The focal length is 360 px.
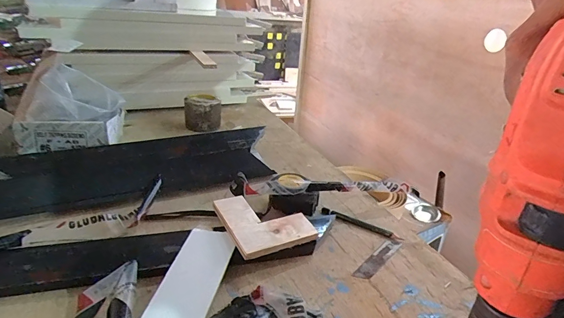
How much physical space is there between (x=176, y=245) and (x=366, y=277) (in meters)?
0.201

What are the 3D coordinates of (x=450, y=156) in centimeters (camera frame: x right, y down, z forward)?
(54.6, -0.8, 115.8)

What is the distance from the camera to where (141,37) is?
72.7 centimetres

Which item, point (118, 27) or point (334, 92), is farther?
point (334, 92)

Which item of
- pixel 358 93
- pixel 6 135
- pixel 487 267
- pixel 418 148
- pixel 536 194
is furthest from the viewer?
pixel 358 93

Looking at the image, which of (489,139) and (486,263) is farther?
(489,139)

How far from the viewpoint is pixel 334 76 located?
1.554m

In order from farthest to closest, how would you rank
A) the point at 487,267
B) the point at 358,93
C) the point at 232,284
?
1. the point at 358,93
2. the point at 232,284
3. the point at 487,267

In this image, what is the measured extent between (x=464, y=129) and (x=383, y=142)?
0.335m

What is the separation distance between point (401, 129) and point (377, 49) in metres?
0.310

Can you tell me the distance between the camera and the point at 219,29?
80.2 cm

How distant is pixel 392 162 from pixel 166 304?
3.791 ft

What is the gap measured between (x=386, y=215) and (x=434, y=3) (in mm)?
901

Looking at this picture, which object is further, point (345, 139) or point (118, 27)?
point (345, 139)

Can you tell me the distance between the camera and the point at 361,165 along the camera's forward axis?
1463 millimetres

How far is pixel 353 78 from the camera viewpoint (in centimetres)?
147.1

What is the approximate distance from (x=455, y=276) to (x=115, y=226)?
0.384m

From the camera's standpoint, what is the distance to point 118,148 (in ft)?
1.654

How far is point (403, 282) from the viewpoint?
374mm

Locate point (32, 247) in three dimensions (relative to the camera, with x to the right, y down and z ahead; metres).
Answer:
(-0.242, 0.086, 0.347)

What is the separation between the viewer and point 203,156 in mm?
522

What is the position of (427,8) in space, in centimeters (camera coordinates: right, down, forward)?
(46.3, -47.8, 113.5)

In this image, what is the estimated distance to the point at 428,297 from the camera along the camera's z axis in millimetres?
358
